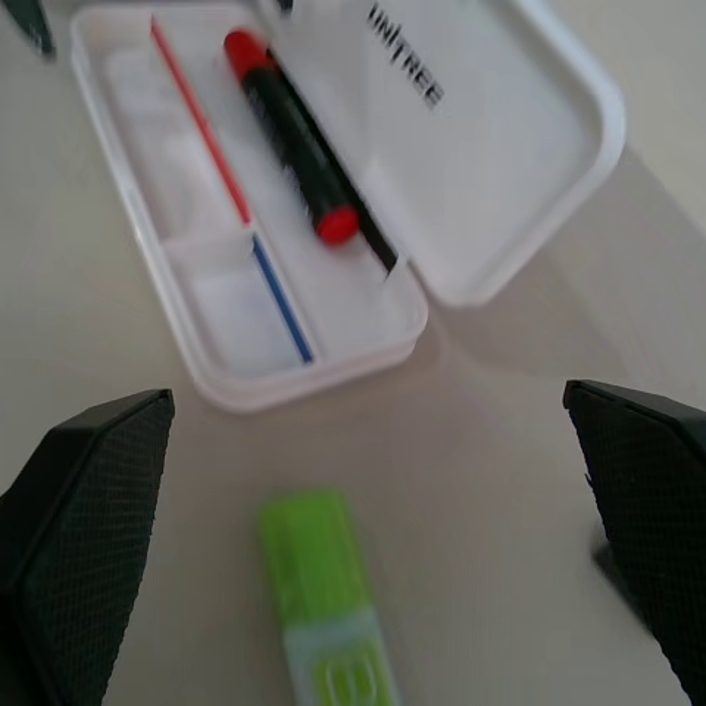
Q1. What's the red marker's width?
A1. 17 millimetres

